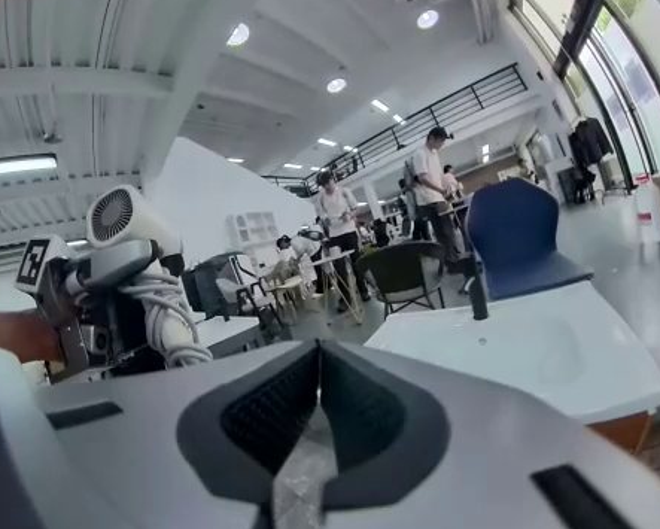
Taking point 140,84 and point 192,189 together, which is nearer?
point 140,84

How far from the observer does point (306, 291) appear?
13.198ft

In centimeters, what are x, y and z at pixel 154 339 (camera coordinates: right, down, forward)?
(-17.2, 8.0, 18.8)

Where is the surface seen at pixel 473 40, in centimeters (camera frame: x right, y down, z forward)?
(405.1, -589.7, 370.2)

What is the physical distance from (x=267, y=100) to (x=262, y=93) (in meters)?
0.37

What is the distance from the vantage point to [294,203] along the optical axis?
228.66 inches

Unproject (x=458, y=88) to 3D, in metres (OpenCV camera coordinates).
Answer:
(3.665, -4.748, 4.610)

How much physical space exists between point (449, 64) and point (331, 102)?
3.91 m

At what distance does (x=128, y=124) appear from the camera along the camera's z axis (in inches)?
63.36

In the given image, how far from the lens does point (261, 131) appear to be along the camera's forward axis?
743.6cm

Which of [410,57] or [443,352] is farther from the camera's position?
[410,57]

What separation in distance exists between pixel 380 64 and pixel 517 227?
7.29 m

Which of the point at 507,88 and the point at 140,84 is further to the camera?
the point at 507,88

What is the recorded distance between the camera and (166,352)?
0.626 ft

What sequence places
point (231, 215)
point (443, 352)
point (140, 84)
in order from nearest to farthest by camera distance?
point (443, 352)
point (140, 84)
point (231, 215)

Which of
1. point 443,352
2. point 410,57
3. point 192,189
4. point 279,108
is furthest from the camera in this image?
point 279,108

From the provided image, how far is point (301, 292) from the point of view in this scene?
3963 mm

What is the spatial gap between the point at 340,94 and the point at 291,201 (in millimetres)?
4167

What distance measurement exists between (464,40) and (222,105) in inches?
291.12

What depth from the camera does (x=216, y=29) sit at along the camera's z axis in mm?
909

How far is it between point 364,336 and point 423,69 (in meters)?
7.24

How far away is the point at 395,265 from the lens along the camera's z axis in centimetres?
120.3

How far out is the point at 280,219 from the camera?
17.196 ft
